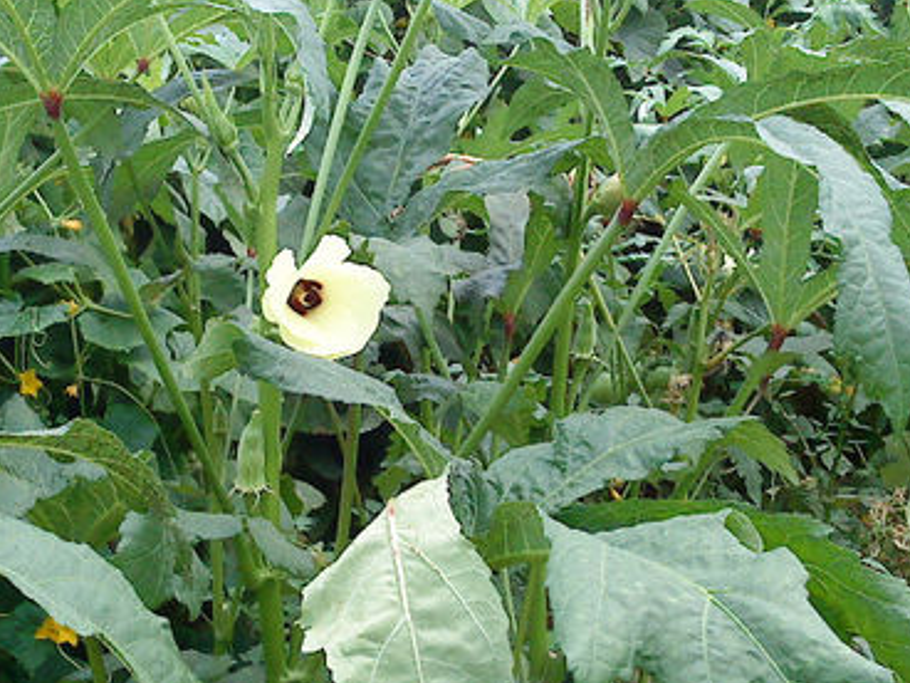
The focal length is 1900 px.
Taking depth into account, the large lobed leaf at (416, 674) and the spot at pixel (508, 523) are 0.164 m apart.
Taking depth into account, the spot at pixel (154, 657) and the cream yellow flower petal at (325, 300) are 0.326 m apart.
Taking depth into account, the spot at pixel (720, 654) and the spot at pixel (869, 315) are 0.259 m apart.
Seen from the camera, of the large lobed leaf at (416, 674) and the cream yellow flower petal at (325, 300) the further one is the cream yellow flower petal.
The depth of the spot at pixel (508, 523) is 1.166 m.
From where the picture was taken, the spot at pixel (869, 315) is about 1.169 m away.
